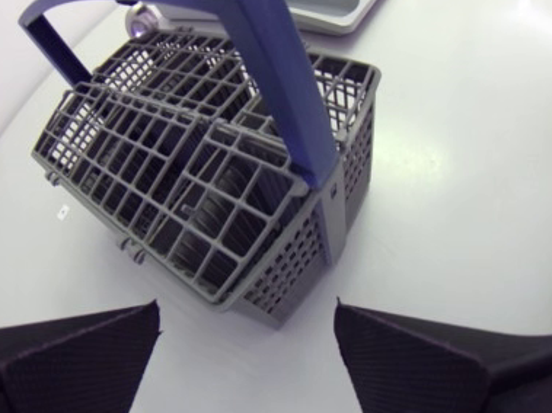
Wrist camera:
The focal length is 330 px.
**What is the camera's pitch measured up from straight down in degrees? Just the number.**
29

